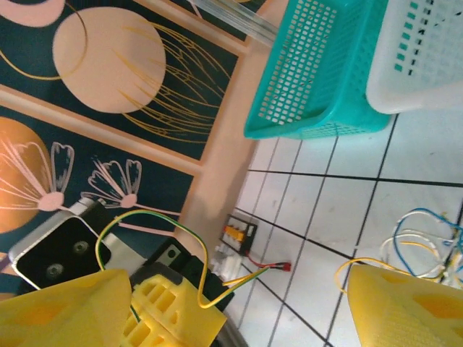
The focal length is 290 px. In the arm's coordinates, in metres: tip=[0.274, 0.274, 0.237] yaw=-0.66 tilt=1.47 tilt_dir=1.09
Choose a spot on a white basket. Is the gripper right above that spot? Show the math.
White basket: pixel (417, 68)
Going straight down, the gripper lands: right of the picture
Gap right in the picture ≈ 0.081 m, after correcting for the viewing angle (in raw pixels, the point is left of the landing spot)
Gap up in the picture ≈ 0.204 m
Picture right, in the arm's axes = (cos(yaw), sin(yaw)) = (cos(-0.66), sin(-0.66)) = (0.790, -0.613)
Picture up, in the arm's axes = (-sin(yaw), cos(yaw)) = (0.613, 0.790)
Move = gap right × picture right + gap up × picture up = 0.081 × (0.790, -0.613) + 0.204 × (0.613, 0.790) = (0.189, 0.112) m
Target = tip + move = (0.274, 0.274) + (0.189, 0.112) = (0.463, 0.386) m
Length of the move = √(0.189² + 0.112²) = 0.220 m
Lined up (within 0.02 m)? 0.220 ≥ 0.02, so no
